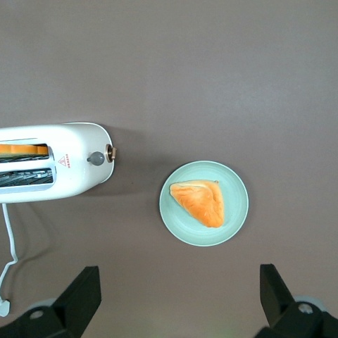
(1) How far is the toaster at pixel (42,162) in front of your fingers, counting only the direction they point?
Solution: That'd be 0.307 m.
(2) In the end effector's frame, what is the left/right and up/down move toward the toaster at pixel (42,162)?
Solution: 0.259 m to the left and 0.025 m up to line up with the toaster at pixel (42,162).
